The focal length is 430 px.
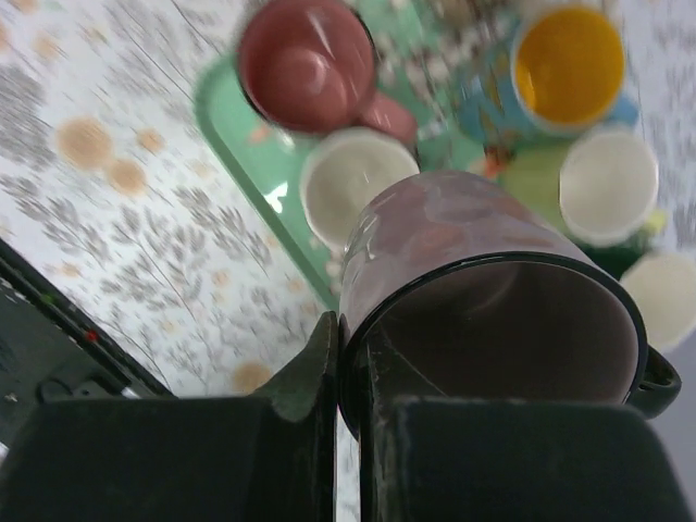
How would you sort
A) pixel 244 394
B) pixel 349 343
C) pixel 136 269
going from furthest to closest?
pixel 136 269 > pixel 349 343 > pixel 244 394

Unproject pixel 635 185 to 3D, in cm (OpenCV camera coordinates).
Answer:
(21.2, -6.0, 31.5)

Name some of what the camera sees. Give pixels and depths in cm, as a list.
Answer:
- mauve mug [479,250]: 10.2 cm

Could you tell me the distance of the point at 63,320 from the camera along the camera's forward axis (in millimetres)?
385

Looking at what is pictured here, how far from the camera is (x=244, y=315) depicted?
40.8 cm

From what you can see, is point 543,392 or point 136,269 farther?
point 136,269

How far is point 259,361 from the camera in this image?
0.420 meters

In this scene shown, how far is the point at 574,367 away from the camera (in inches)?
5.58

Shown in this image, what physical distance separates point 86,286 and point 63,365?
0.079 metres

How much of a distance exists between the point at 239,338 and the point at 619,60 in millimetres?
381

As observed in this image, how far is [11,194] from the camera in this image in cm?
35.8

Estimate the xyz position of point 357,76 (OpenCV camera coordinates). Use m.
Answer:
(0.003, -0.118, 0.266)

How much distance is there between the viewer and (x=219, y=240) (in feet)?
1.283

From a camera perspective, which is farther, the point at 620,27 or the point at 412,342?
the point at 620,27

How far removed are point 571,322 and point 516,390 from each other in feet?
0.103

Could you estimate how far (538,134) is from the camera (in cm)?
30.1

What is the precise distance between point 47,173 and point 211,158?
13.7 centimetres

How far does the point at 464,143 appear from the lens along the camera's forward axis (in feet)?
1.314
